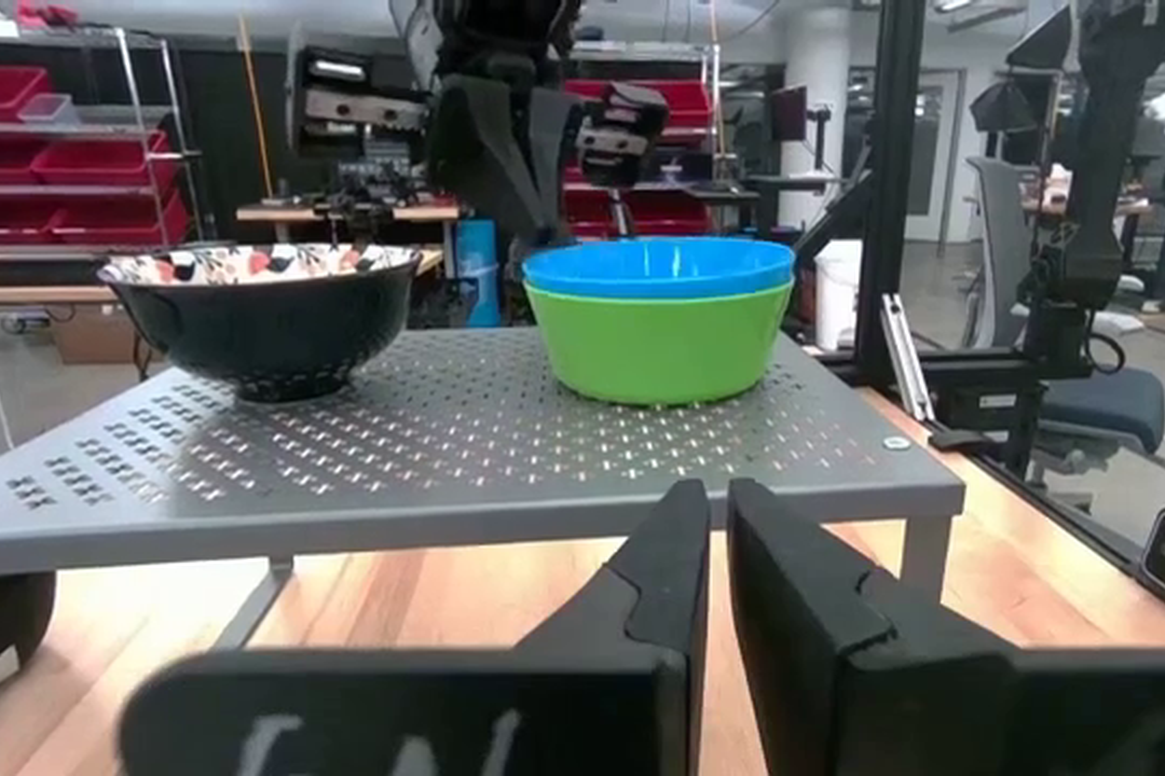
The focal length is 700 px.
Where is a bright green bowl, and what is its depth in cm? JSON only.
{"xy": [656, 343], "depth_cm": 26.9}
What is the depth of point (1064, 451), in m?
1.821
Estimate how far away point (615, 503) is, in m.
0.206
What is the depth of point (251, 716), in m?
0.034
